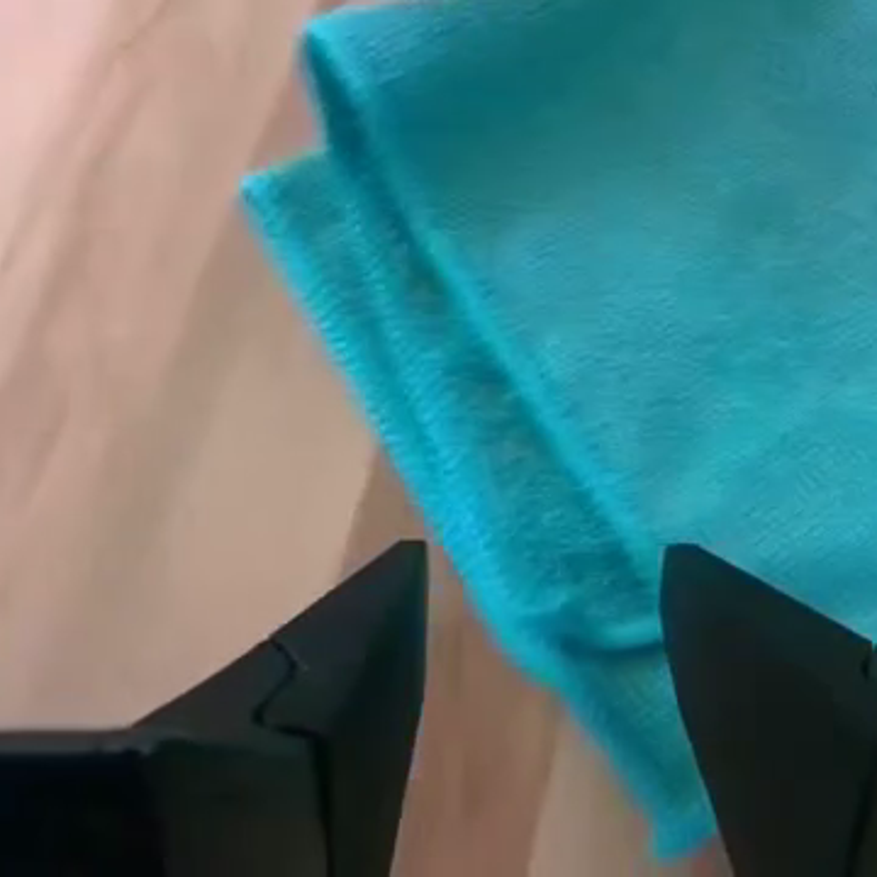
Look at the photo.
In the wrist camera image, pointing straight at the teal cloth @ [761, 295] requires the gripper to move up.
The side of the gripper that the teal cloth is on is the right.
The camera depth at the teal cloth is fifteen centimetres.
